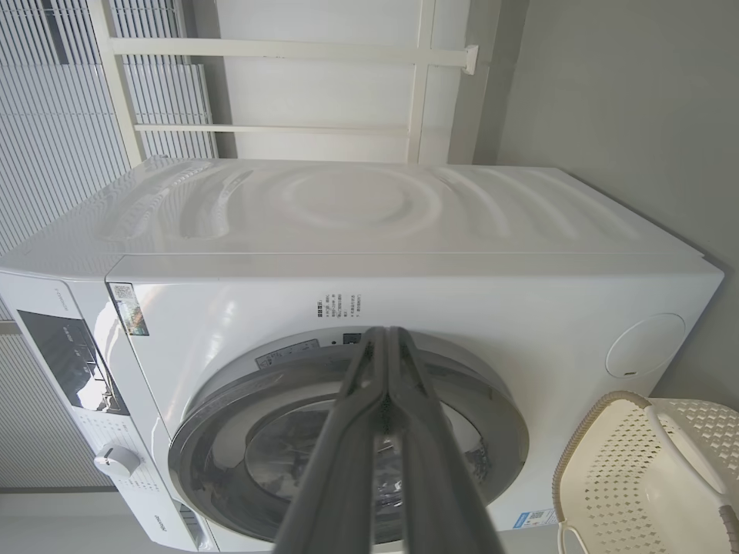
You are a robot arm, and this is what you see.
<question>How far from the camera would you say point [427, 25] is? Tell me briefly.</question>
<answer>That's 1144 mm.</answer>
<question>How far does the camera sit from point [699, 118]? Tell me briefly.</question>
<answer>I'd say 508 mm.</answer>
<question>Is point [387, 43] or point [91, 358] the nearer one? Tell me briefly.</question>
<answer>That's point [91, 358].</answer>
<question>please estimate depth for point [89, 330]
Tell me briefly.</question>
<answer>Its depth is about 416 mm.</answer>
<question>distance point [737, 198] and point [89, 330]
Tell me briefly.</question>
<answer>About 778 mm apart.</answer>
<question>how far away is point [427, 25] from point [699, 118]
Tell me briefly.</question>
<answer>Close to 866 mm.</answer>
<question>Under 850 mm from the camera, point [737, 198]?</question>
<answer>Yes.</answer>
